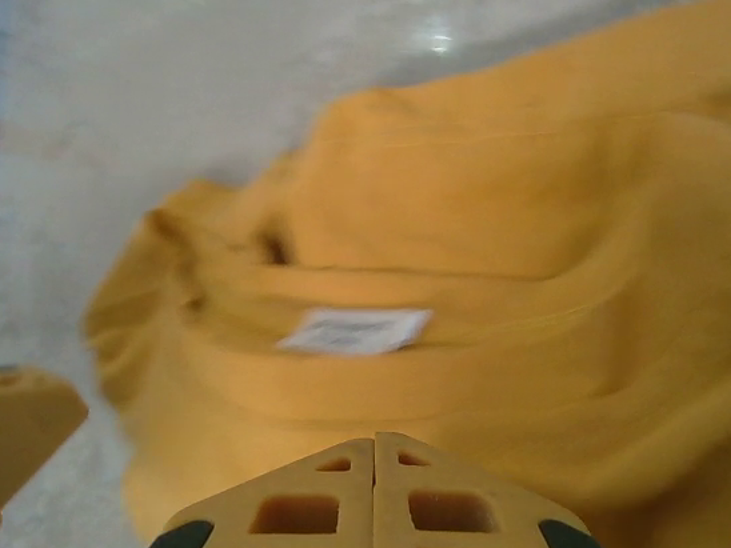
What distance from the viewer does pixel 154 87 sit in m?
0.330

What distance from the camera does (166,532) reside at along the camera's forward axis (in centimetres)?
6.3

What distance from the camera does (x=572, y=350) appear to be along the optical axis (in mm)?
118

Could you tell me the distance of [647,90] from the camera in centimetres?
11.6

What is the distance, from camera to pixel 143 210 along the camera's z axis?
327 mm

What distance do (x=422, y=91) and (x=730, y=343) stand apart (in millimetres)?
103

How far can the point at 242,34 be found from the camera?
10.61 inches

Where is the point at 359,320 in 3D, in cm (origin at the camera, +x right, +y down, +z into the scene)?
(-0.2, 1.3, 15.0)

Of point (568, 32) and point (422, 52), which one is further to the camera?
point (422, 52)

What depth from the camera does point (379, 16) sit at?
0.206 metres

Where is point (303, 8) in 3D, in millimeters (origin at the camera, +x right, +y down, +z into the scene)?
(-28, -121, 238)

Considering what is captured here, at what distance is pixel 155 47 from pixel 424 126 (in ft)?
0.841

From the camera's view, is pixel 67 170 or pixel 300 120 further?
pixel 67 170

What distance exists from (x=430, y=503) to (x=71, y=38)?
1.625 feet

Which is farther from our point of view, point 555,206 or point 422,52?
point 422,52

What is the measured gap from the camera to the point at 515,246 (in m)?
0.136

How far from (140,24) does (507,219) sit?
0.321 meters

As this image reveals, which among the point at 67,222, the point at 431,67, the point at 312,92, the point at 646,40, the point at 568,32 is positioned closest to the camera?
the point at 646,40

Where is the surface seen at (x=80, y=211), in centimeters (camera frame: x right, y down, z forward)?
(-21.3, -4.7, 39.5)

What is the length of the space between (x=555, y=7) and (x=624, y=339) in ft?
0.347

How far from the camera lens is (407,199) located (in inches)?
5.99

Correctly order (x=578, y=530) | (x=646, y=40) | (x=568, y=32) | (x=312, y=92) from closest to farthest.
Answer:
(x=578, y=530) < (x=646, y=40) < (x=568, y=32) < (x=312, y=92)

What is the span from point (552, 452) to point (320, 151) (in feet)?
0.361
